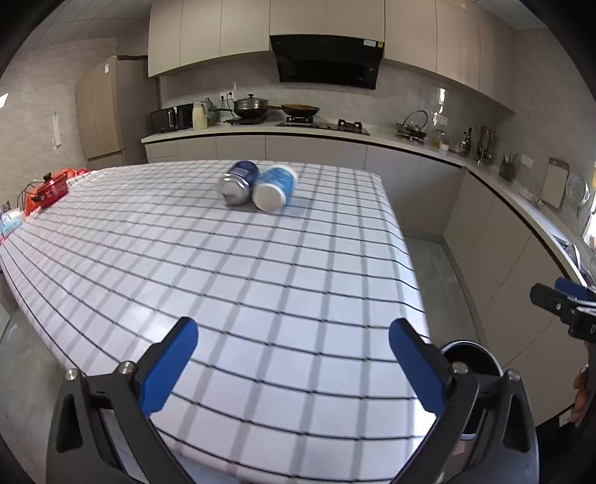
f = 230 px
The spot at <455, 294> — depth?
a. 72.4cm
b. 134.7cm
b. 134.7cm
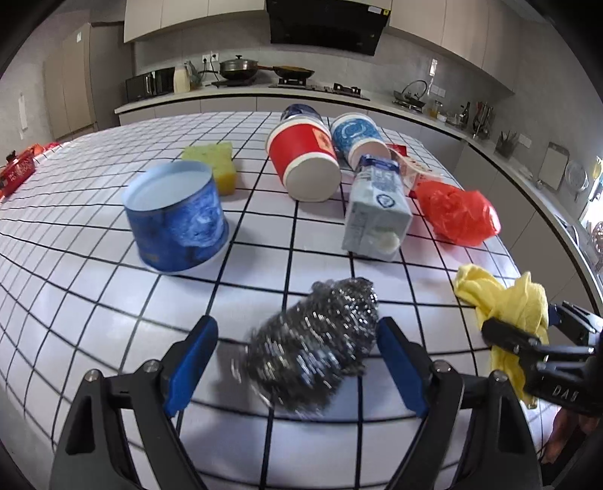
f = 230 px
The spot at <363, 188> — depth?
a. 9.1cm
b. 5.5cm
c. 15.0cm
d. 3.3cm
c. 15.0cm
